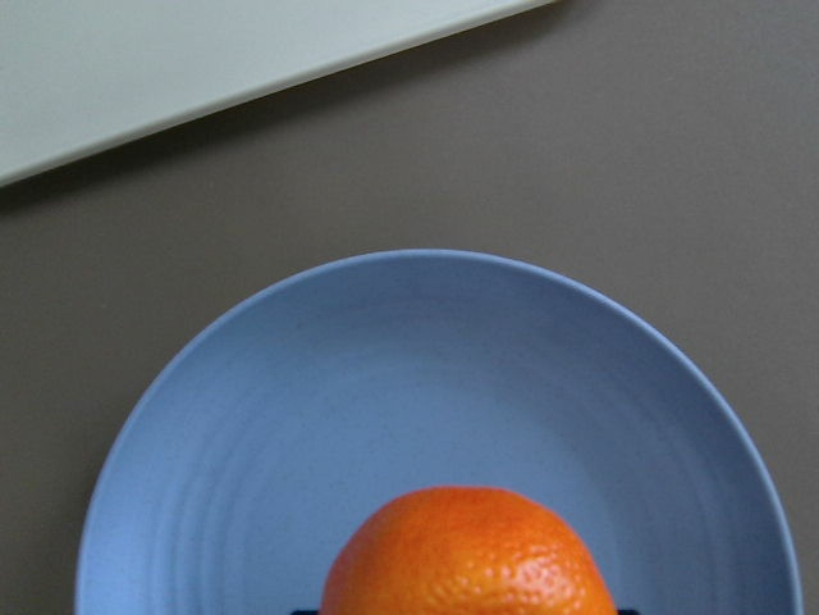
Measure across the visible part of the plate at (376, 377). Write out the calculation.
Actual size: about 21.0 cm
Edge pixels: (122, 432), (745, 432)
Size in pixels = 745 - 122 = 623 px
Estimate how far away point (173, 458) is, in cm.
21.0
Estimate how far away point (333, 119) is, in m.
0.24
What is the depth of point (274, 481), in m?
0.22
